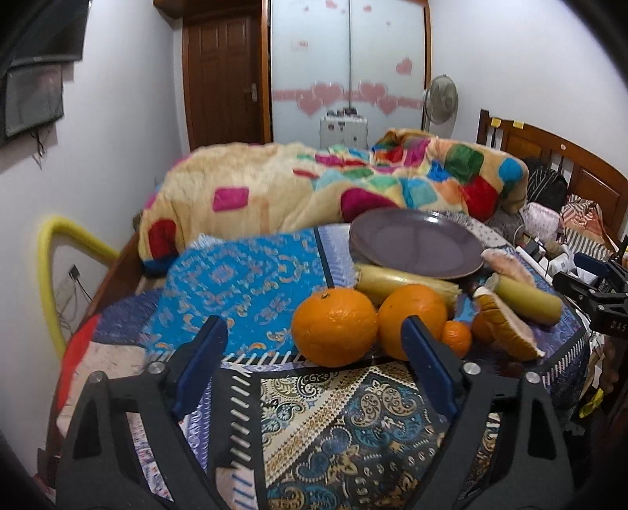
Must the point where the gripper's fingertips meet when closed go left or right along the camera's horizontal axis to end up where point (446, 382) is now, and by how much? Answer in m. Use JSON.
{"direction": "right", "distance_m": 0.043}

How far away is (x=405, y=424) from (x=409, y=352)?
0.281 ft

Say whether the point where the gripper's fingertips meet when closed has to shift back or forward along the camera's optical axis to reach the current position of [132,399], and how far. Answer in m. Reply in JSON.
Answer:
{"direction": "back", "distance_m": 0.083}

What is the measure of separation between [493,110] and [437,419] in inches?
75.03

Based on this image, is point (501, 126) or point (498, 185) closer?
point (498, 185)

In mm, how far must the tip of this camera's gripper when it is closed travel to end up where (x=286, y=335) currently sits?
89

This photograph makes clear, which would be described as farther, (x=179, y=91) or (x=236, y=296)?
(x=179, y=91)

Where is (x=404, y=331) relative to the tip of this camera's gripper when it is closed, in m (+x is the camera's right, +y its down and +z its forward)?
(0.042, 0.002, -0.027)

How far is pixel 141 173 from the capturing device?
1.432 m

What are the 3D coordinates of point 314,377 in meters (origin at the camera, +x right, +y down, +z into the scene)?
(0.000, 0.097, 0.170)

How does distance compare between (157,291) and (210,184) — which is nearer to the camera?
(157,291)

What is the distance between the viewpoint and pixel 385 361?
0.180 meters

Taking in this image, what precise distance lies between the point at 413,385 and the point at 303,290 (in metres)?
0.149

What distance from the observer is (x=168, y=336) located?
0.653 ft

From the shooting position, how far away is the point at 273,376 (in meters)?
0.171

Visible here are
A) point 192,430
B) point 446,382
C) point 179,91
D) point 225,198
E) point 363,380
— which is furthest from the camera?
point 179,91

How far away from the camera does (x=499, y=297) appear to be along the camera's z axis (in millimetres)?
207

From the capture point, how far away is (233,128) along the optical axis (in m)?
2.261

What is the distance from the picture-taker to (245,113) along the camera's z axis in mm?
2187

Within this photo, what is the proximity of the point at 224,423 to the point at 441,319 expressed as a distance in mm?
176

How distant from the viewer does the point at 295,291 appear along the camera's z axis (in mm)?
257

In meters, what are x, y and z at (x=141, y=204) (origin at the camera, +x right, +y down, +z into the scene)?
(-1.318, -0.371, 1.460)

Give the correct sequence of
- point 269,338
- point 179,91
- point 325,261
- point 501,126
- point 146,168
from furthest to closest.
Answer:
1. point 179,91
2. point 146,168
3. point 501,126
4. point 325,261
5. point 269,338

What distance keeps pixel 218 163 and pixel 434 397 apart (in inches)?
29.28

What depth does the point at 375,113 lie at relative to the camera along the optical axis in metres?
1.870

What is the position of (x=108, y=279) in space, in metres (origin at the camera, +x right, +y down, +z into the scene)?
(-0.458, 0.058, 0.388)

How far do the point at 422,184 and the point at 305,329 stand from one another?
2.110ft
